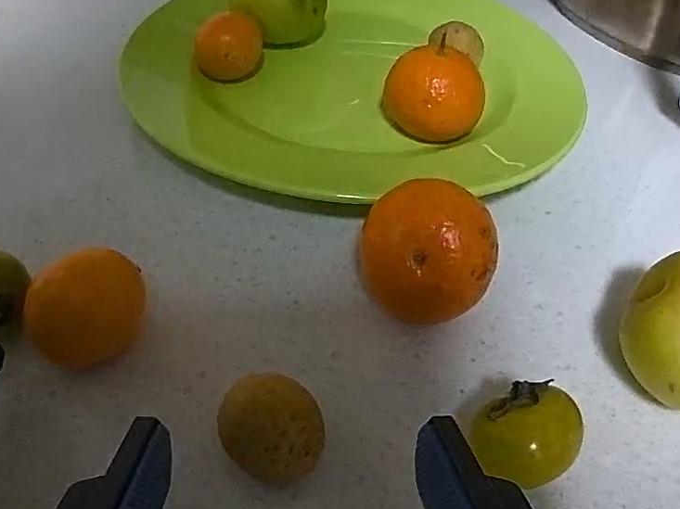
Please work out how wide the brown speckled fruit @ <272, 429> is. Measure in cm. About 2.9 cm.
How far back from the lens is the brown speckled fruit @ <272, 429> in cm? About 13.3 cm.
